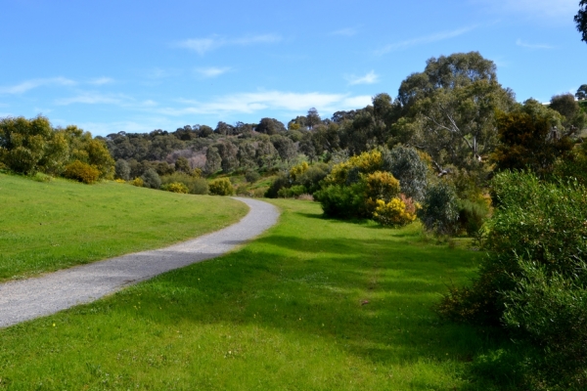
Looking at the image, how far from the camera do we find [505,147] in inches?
725

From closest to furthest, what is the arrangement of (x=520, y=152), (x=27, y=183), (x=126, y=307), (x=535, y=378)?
(x=535, y=378), (x=126, y=307), (x=520, y=152), (x=27, y=183)

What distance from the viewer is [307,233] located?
64.2 feet

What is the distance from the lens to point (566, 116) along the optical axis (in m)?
50.5

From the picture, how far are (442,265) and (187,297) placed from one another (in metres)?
8.21

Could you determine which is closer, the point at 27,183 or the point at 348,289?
the point at 348,289

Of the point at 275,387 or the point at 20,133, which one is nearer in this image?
the point at 275,387

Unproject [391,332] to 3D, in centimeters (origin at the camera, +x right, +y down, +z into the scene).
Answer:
(159, 222, 735)

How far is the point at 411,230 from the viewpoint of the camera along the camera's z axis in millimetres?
22859

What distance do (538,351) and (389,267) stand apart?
7.33 m

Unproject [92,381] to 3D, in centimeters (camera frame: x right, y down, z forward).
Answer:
(-229, 213, 520)

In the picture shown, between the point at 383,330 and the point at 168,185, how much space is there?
2047 inches

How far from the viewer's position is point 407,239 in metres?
19.7

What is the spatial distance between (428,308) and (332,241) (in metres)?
8.74

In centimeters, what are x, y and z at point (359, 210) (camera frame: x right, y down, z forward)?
(401, 92, 2770)

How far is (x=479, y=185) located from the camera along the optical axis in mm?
27297

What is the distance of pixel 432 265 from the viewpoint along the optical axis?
44.4 ft

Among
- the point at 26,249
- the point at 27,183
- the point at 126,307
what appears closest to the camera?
the point at 126,307

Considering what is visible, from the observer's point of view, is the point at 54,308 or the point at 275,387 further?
the point at 54,308

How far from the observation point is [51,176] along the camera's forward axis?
116 ft

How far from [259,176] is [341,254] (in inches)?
2337

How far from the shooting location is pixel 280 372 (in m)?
5.77

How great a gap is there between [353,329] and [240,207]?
24914 millimetres
